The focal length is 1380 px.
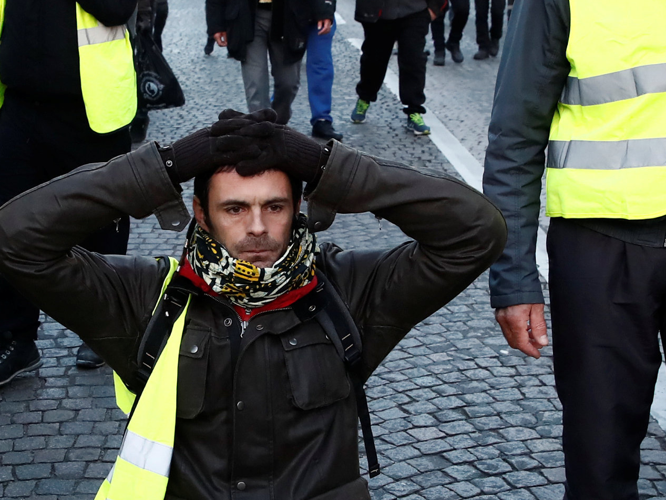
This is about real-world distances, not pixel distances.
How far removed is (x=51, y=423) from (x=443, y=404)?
1462 mm

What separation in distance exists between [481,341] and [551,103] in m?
2.87

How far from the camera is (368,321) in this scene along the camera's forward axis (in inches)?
111

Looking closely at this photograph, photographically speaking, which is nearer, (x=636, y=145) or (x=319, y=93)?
(x=636, y=145)

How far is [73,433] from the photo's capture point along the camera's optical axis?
4863 millimetres

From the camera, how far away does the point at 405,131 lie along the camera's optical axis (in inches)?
442

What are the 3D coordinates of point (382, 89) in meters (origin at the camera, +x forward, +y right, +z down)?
(14.00, 0.49, -1.62)

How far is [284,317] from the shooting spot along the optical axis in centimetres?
269

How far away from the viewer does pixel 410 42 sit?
11.0 m

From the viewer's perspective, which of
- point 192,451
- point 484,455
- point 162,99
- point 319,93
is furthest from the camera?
point 319,93

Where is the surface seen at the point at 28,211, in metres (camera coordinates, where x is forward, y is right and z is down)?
(2.61, -0.59, -0.07)

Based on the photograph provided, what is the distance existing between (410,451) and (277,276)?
2.20m

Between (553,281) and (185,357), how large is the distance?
3.45 ft

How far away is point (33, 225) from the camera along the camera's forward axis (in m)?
2.61

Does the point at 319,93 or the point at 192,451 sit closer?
the point at 192,451

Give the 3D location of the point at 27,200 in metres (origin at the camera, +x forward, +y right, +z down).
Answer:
(2.63, -0.59, -0.10)

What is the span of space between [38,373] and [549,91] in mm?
2969

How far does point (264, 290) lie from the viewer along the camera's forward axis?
2.66 metres

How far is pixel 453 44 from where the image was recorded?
16402 mm

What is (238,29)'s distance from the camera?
9.80 metres

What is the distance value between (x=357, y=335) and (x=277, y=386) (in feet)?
0.64

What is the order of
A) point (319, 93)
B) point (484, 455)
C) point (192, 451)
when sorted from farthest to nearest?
1. point (319, 93)
2. point (484, 455)
3. point (192, 451)
